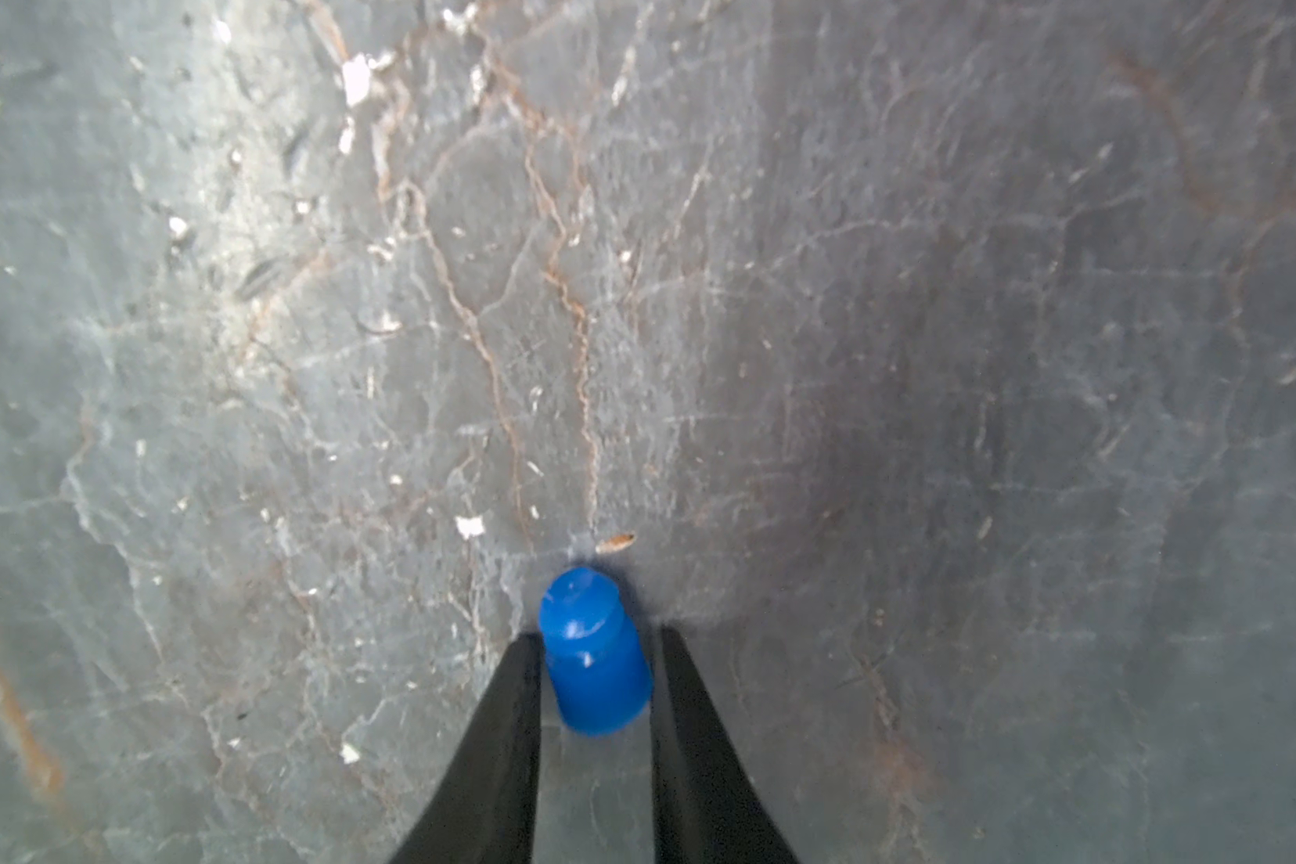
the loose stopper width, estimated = 0.017 m
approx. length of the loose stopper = 0.027 m
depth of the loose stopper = 0.087 m
